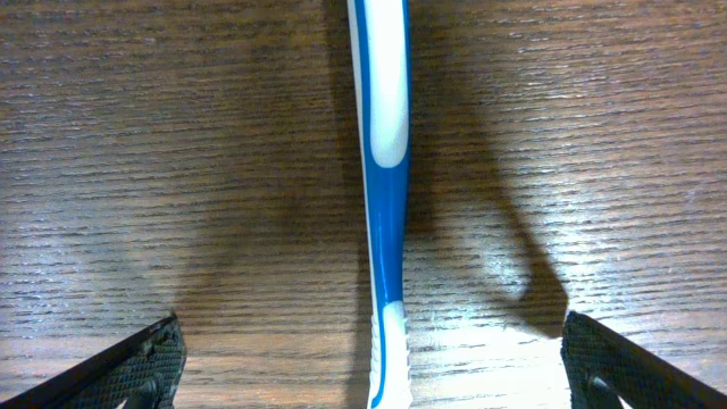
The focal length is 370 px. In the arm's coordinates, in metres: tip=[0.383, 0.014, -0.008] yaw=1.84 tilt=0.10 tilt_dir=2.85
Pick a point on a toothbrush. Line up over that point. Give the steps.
Toothbrush: at (377, 16)
Spot straight below the gripper: (358, 329)
Error right in the image ~ 0.002 m
Error up in the image ~ 0.073 m
Image right, in the arm's axes = (cos(yaw), sin(yaw)) = (cos(1.84), sin(1.84)) = (-0.266, 0.964)
Image up, in the arm's axes = (-sin(yaw), cos(yaw)) = (-0.964, -0.266)
Move = error right * image right + error up * image up = 0.002 * (-0.266, 0.964) + 0.073 * (-0.964, -0.266) = (-0.071, -0.017) m
New position = tip + move = (0.383, 0.014) + (-0.071, -0.017) = (0.312, -0.003) m
Length of the move = sqrt((-0.071)**2 + (-0.017)**2) = 0.073 m
Lined up already (within 0.02 m)? 0.073 >= 0.02, so no
